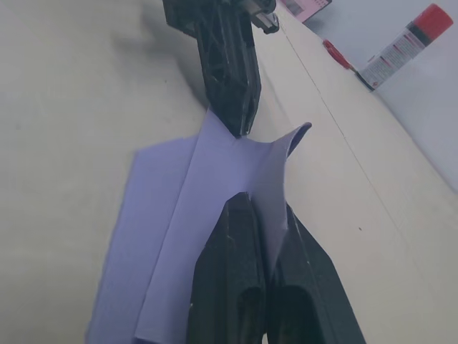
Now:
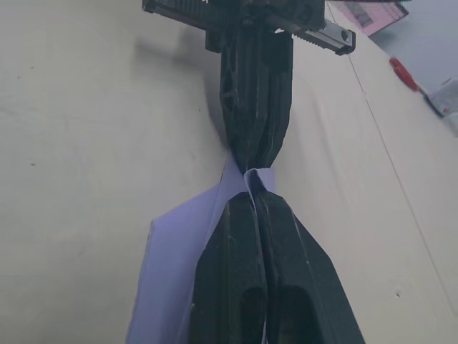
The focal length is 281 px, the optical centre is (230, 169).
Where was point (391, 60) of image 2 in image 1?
[324, 42]
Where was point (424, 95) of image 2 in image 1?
[355, 72]
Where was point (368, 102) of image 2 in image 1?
[311, 79]
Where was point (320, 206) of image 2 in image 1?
[288, 165]
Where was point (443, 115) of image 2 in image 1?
[373, 88]
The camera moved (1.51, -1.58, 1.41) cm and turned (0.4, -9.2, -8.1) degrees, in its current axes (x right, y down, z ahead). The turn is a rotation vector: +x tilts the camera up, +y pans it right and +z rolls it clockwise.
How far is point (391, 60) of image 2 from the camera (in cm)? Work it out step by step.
In image 1: (324, 42)
Lens distortion: small
With the camera's turn undone = (324, 42) rotated by (-0.4, 9.2, 8.1) degrees = (396, 54)
Shift in y = 54 − 60 = -6 px, too small to triangulate
Depth ≈ 53.7 cm
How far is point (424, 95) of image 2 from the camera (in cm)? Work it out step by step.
In image 1: (355, 72)
Lens distortion: small
With the camera's turn undone = (355, 72) rotated by (-0.4, 9.2, 8.1) degrees = (427, 89)
Shift in y = 89 − 95 = -6 px, too small to triangulate
Depth ≈ 57.4 cm
